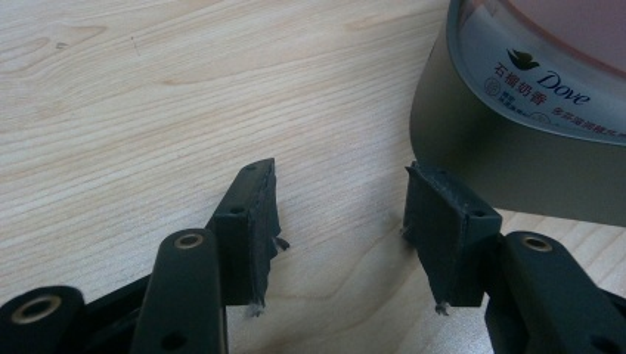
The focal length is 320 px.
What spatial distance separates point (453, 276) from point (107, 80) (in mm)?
154

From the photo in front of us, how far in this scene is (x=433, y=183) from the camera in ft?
0.268

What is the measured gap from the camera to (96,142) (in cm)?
12.4

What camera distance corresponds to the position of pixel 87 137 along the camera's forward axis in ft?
0.409

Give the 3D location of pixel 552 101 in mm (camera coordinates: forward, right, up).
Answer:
(83, 63, 20)

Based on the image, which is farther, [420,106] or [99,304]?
[420,106]

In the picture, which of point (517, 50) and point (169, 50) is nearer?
point (517, 50)

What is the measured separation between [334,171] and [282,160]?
0.066ft

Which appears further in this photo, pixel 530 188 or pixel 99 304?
pixel 530 188

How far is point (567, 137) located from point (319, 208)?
7.3 centimetres

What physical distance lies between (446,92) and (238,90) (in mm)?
85

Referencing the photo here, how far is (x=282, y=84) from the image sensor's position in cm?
14.1

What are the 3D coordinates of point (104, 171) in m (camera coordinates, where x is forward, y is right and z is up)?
(0.117, -0.077, 0.002)

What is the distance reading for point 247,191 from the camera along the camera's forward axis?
0.078 m

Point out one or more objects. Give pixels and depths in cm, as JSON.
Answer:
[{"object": "jar", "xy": [539, 67], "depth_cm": 8.1}]

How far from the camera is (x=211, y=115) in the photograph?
13.2 centimetres

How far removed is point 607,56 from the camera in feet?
0.231

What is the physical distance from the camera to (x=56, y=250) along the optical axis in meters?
0.103
